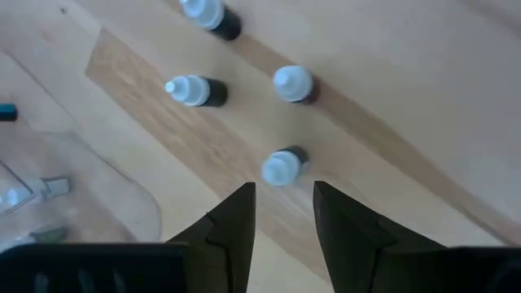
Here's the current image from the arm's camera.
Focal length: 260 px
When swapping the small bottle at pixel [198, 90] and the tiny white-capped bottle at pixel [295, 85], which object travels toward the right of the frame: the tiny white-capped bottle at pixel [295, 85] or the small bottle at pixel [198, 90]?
the small bottle
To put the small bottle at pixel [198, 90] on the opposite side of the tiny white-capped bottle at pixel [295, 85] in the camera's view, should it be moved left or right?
right
